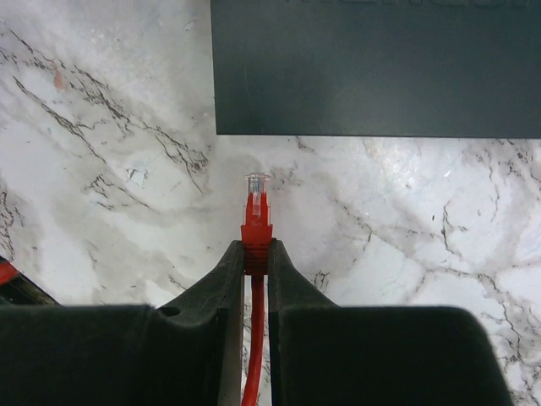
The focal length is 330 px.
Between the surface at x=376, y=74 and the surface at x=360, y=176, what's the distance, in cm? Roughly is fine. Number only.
5
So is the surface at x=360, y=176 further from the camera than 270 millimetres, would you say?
No
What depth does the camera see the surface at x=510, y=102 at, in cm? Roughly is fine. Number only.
12
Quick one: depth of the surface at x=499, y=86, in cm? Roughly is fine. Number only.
12
